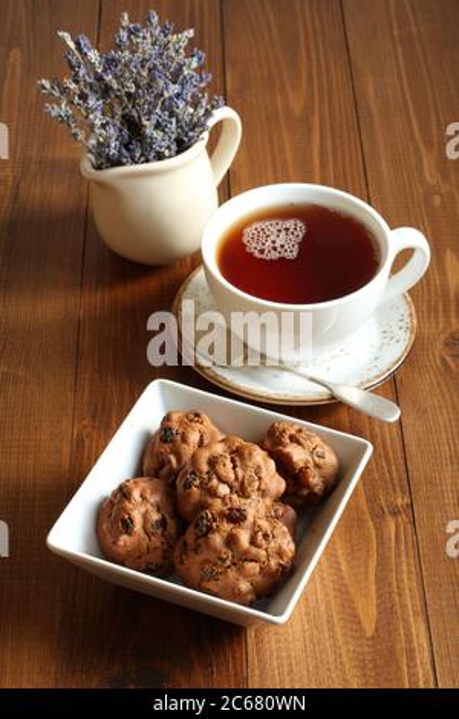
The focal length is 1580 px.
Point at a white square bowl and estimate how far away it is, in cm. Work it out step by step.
Location: (127, 465)
Endpoints: (69, 502), (348, 499)
Size in the image = √((348 - 69)² + (502 - 499)²) = 279 px
Physical size ≈ 15.5 cm
Distance = focal length · physical size / size in the image = 1580 · 15.5 / 279 = 87.8 cm
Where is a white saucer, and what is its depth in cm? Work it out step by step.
Location: (335, 367)
Endpoints: (179, 331), (409, 349)
Size in the image = √((409 - 179)² + (349 - 331)²) = 231 px
Physical size ≈ 14.1 cm
Distance = focal length · physical size / size in the image = 1580 · 14.1 / 231 = 96.4 cm
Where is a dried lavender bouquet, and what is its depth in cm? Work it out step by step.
Location: (133, 94)
Endpoints: (45, 107), (210, 80)
Size in the image = √((210 - 45)² + (107 - 80)²) = 167 px
Physical size ≈ 10.2 cm
Distance = focal length · physical size / size in the image = 1580 · 10.2 / 167 = 96.5 cm
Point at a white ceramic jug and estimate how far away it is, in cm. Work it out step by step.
Location: (162, 198)
Endpoints: (106, 240), (240, 135)
Size in the image = √((240 - 106)² + (240 - 135)²) = 170 px
Physical size ≈ 10.9 cm
Distance = focal length · physical size / size in the image = 1580 · 10.9 / 170 = 101.3 cm
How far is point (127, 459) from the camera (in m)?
0.898
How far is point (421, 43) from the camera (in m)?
1.209
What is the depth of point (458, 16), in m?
1.231
